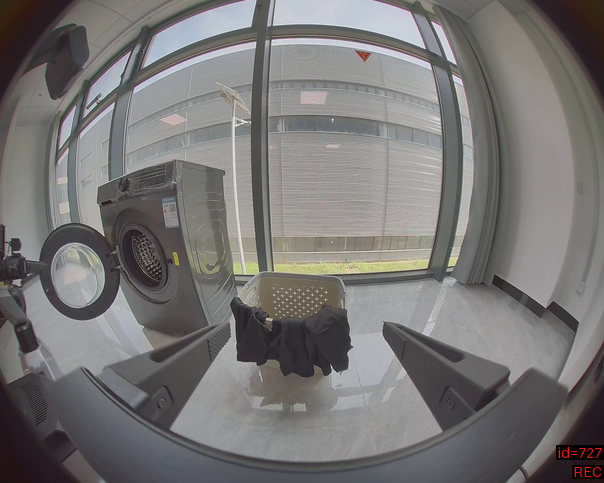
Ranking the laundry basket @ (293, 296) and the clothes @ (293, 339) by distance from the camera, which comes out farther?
laundry basket

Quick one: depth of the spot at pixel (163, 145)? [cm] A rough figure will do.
95

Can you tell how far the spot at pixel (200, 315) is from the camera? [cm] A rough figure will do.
60

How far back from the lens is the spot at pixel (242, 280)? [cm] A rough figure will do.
123

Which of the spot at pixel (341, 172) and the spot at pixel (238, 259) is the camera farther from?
spot at pixel (238, 259)

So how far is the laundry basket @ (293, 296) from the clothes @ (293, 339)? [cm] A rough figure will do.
28

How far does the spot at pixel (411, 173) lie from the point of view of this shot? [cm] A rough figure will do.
106

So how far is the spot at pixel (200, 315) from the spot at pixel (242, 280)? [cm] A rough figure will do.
62

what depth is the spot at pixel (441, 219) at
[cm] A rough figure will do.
114

